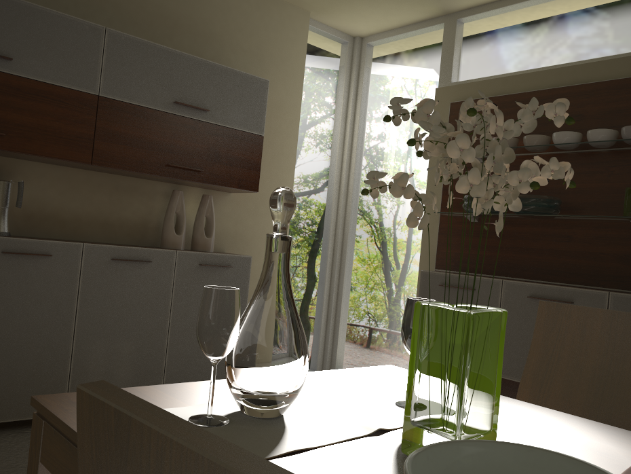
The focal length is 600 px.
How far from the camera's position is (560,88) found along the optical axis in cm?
371

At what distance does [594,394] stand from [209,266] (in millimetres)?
2715

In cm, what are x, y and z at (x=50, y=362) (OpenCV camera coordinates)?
(-145, 69, 331)

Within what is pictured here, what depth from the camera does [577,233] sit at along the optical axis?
3.56 metres

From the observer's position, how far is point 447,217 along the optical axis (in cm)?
427

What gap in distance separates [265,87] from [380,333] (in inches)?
83.7

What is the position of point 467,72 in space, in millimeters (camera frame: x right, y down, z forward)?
(1125, -1221, 4446)

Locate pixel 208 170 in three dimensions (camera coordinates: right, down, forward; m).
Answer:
(-0.69, -0.43, 3.90)

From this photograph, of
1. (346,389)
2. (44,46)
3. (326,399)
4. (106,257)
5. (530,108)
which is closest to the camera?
(530,108)

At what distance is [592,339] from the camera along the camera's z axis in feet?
5.70

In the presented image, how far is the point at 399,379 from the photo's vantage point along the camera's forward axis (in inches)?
62.3

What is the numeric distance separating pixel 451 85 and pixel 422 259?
1.29 metres

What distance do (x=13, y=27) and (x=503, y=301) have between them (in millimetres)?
3042

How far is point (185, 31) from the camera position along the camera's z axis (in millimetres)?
4121

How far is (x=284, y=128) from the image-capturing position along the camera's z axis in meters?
4.72

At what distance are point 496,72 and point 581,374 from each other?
3.03 meters

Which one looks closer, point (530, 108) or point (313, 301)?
point (530, 108)

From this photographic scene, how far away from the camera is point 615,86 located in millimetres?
3459

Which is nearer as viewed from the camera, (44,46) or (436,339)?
(436,339)

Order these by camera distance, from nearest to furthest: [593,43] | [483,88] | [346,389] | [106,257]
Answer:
[346,389] < [106,257] < [593,43] < [483,88]

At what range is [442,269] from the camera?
427cm

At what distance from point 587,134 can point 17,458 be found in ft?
11.1

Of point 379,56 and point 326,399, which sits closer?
point 326,399
